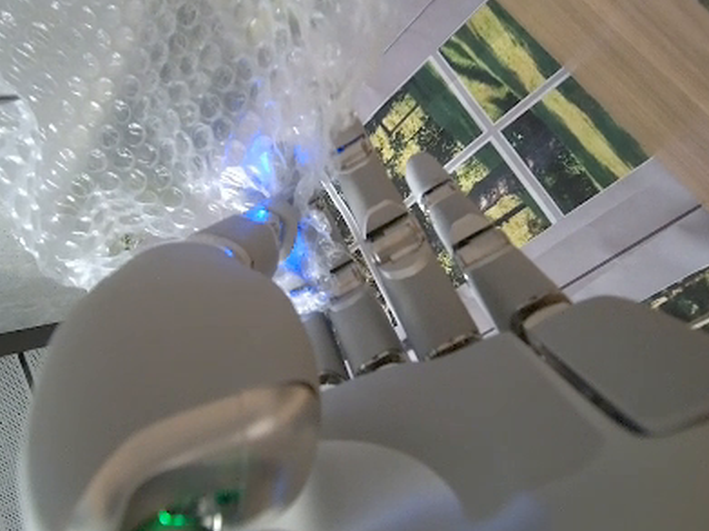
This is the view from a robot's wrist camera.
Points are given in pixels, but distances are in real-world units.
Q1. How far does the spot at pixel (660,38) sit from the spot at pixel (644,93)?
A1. 84 mm

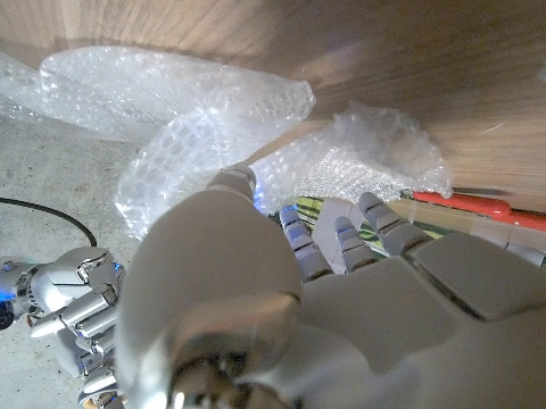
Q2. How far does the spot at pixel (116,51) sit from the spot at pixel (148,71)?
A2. 27 mm

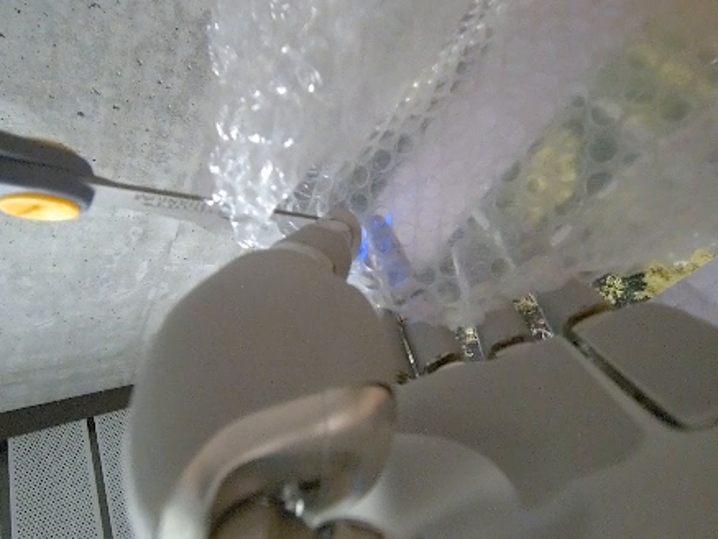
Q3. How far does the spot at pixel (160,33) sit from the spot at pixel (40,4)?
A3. 155 mm

